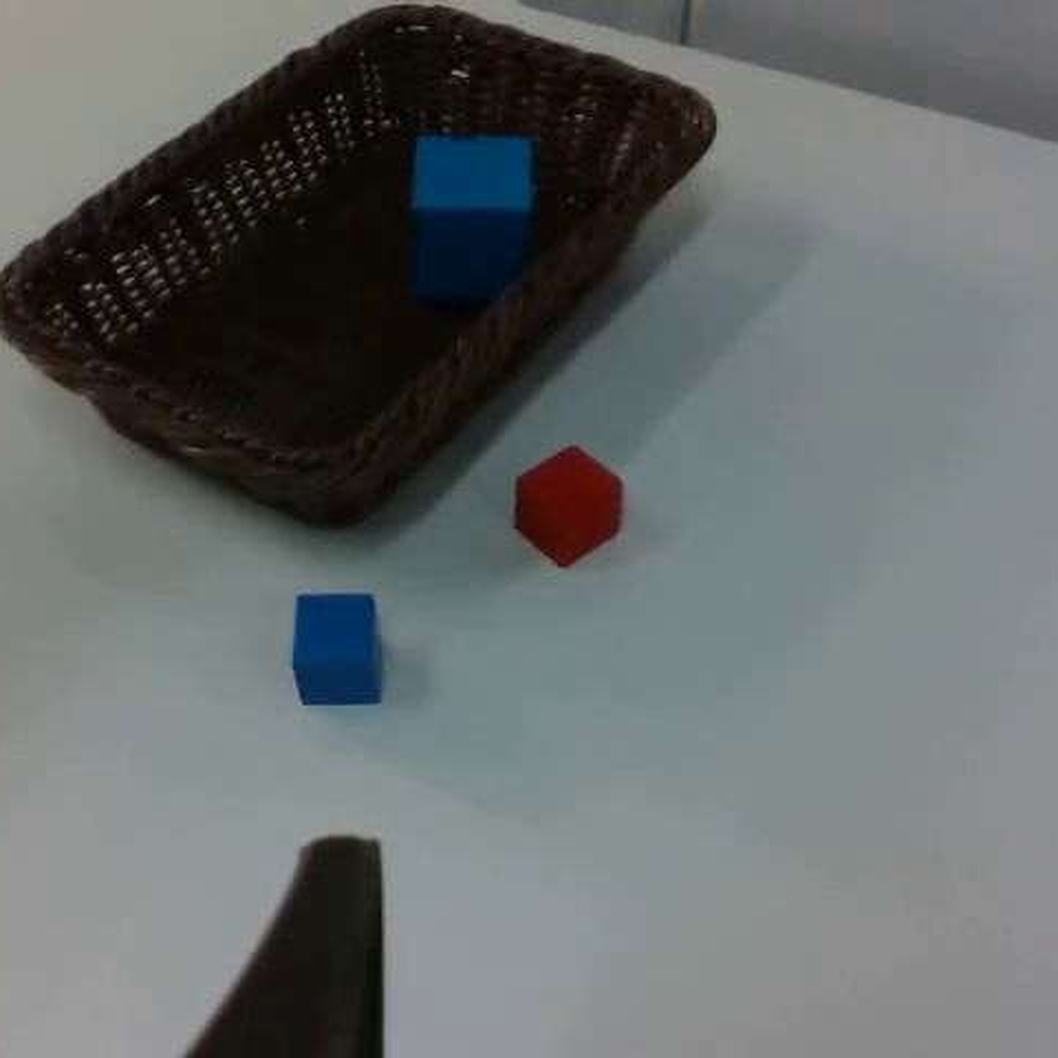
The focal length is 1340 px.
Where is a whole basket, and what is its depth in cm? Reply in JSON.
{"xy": [212, 430], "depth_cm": 48.9}
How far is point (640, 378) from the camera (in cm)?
58.2
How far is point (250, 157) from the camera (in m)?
0.615
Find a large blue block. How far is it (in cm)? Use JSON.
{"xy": [472, 214], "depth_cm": 56.2}
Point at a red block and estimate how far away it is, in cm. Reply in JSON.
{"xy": [567, 503], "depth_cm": 49.9}
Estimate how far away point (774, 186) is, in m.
0.668
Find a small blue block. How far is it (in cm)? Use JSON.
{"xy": [336, 649], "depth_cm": 45.6}
